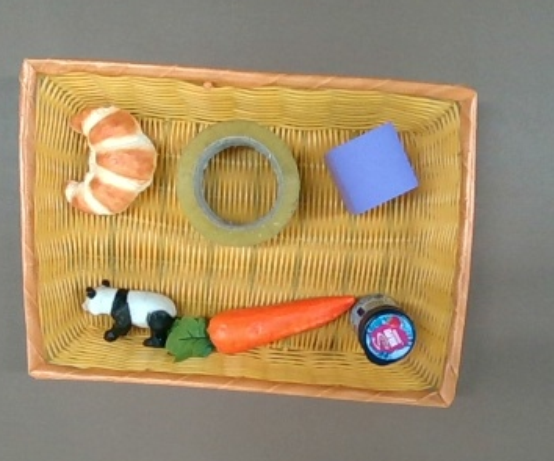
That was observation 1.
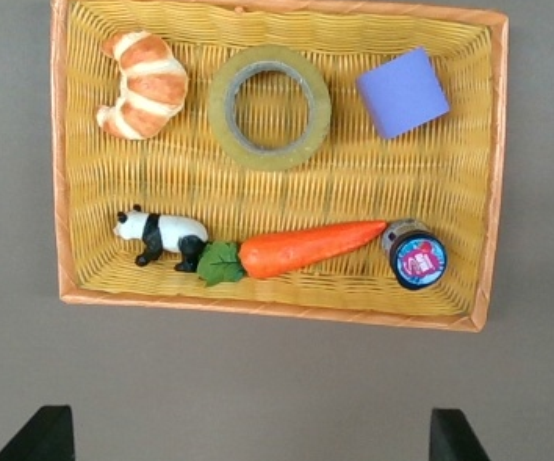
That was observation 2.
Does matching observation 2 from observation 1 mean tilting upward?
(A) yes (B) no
(B)

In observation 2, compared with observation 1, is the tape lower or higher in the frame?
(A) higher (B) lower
(A)

